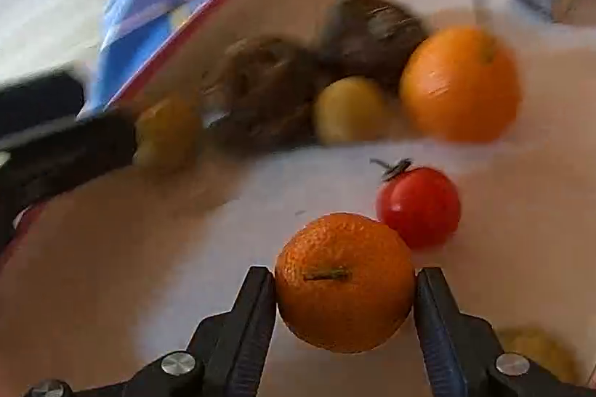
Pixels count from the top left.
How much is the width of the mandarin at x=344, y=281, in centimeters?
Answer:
Looks like 3.6 cm.
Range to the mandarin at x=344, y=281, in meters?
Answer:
Close to 0.107 m.
